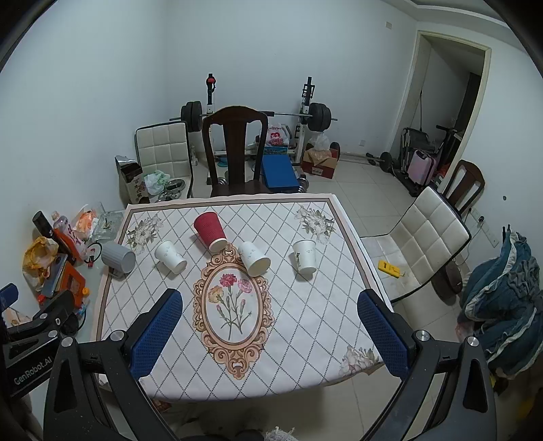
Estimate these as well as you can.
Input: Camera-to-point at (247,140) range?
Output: The depth is 2.36 meters.
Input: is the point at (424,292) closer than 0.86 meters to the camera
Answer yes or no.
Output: no
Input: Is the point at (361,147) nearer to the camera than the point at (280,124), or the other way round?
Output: The point at (280,124), it seems.
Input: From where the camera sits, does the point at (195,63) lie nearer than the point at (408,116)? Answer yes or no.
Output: yes
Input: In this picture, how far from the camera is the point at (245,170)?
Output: The camera is 2.20 meters from the point at (245,170).
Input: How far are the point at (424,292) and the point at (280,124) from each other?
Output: Best guess: 2.30 meters.
